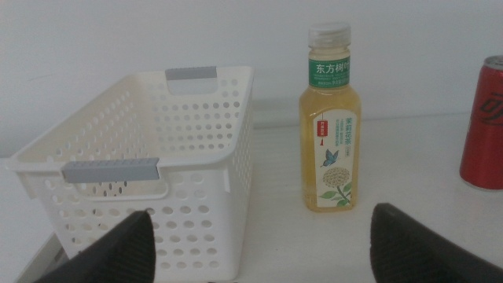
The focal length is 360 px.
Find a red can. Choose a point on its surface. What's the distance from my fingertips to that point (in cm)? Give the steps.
Where the fingertips would meet: at (263, 234), depth ≈ 11.9 cm
Red can: at (481, 170), depth ≈ 40.7 cm
Ahead = object depth - fingertip depth = 40.7 - 11.9 = 28.8 cm
Right of the fingertips ≈ 25.7 cm
Down from the fingertips ≈ 0.2 cm
Total distance = sqrt(ahead^2 + right^2 + down^2) = sqrt(28.8^2 + 25.7^2 + 0.2^2) = 38.6 cm
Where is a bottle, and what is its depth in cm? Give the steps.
Position in the image: (328, 101)
Edge pixels: (299, 118), (359, 116)
Span in pixels = sqrt((359 - 299)^2 + (118 - 116)^2) = 60 px
Physical span ≈ 6.1 cm
Distance from the camera = focal length * physical span / span in pixels = 360 * 6.1 / 60 = 36.6 cm
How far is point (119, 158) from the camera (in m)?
0.43
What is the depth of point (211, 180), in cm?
25.6
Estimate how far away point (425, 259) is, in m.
0.09
